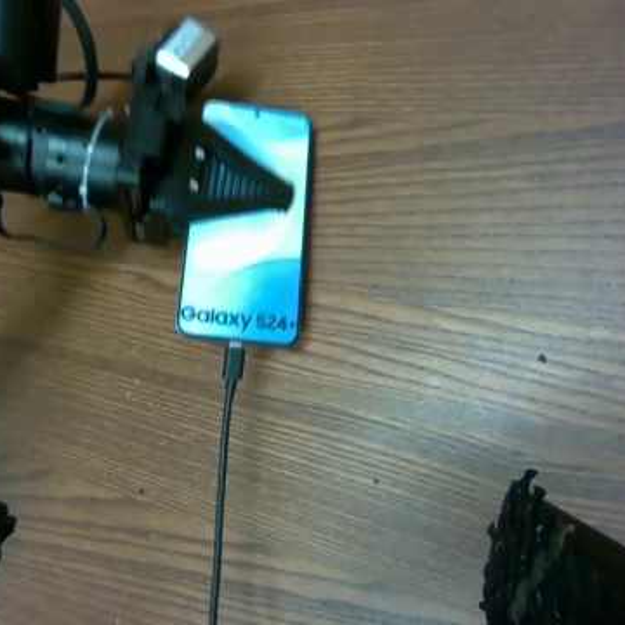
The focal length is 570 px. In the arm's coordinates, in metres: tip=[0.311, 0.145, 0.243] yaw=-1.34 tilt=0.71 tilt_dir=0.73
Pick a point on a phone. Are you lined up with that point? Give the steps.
Phone: at (247, 249)
Spot straight below the gripper: (420, 445)
Offset right in the image ≈ -0.095 m
Offset up in the image ≈ 0.118 m
Image right, in the arm's axes = (cos(yaw), sin(yaw)) = (cos(-1.34), sin(-1.34)) = (0.229, -0.973)
Image up, in the arm's axes = (-sin(yaw), cos(yaw)) = (0.973, 0.229)
Move = offset right × image right + offset up × image up = -0.095 × (0.229, -0.973) + 0.118 × (0.973, 0.229) = (0.093, 0.119) m
New position = tip + move = (0.311, 0.145) + (0.093, 0.119) = (0.404, 0.264) m
Distance to move = √(0.093² + 0.119²) = 0.151 m
Lined up (within 0.02 m)? 0.151 ≥ 0.02, so no
